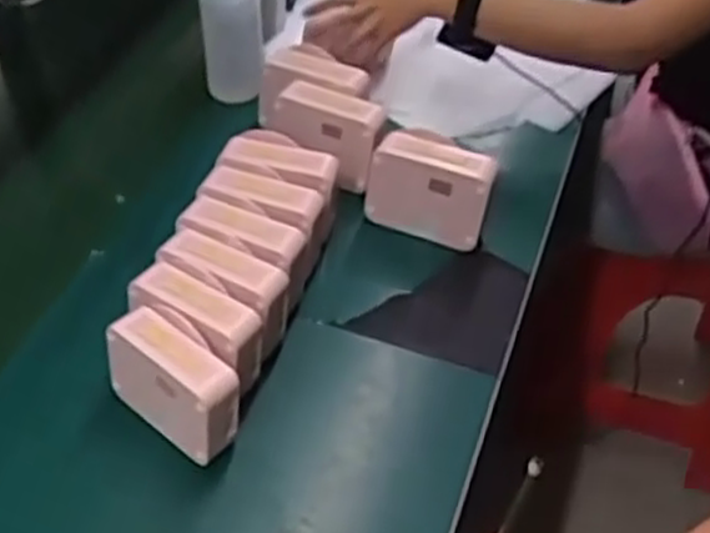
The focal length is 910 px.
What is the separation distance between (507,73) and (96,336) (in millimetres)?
592

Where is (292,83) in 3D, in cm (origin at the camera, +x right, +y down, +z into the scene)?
(-7.2, -20.6, 104.3)

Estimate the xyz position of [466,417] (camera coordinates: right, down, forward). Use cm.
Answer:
(9.8, 13.8, 86.0)

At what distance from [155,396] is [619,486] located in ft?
3.596

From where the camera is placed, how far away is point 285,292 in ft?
2.756

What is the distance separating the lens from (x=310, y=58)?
1064 mm

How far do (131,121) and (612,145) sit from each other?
67.0 cm

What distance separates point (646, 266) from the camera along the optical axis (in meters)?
1.510

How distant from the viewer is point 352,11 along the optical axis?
1.093m

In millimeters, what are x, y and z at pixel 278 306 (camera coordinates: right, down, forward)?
(-70, 37, 839)

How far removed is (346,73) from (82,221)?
0.337m

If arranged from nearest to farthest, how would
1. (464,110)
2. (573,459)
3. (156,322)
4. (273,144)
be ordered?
(156,322), (273,144), (464,110), (573,459)

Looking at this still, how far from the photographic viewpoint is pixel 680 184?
1262mm

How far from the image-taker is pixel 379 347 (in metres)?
0.908

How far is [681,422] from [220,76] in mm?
959

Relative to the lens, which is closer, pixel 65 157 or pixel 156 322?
pixel 156 322

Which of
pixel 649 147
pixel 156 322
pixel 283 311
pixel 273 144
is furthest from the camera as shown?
pixel 649 147

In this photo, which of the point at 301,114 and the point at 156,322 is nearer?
the point at 156,322

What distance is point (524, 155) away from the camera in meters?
1.140

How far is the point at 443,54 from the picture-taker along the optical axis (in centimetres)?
115.8

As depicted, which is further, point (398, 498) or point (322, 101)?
point (322, 101)

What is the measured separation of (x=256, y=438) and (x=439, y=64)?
574 mm

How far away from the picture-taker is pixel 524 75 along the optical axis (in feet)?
3.783
